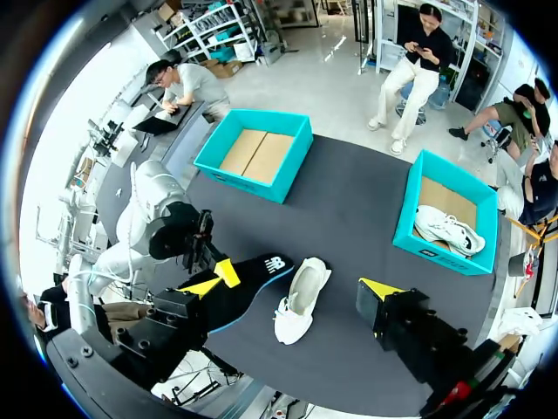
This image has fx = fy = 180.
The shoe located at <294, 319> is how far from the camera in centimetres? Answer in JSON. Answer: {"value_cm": 43.2}
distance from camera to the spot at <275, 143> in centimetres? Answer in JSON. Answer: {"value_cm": 73.0}
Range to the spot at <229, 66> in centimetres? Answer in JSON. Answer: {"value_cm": 231.5}
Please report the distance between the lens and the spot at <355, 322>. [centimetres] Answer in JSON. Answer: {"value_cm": 47.6}
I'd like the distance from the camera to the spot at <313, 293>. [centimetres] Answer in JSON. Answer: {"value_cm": 45.2}
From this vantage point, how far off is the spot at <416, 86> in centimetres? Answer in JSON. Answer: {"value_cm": 92.1}
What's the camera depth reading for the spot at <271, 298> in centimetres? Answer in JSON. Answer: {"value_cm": 55.4}
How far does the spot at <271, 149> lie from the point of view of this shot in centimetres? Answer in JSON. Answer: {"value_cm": 72.4}
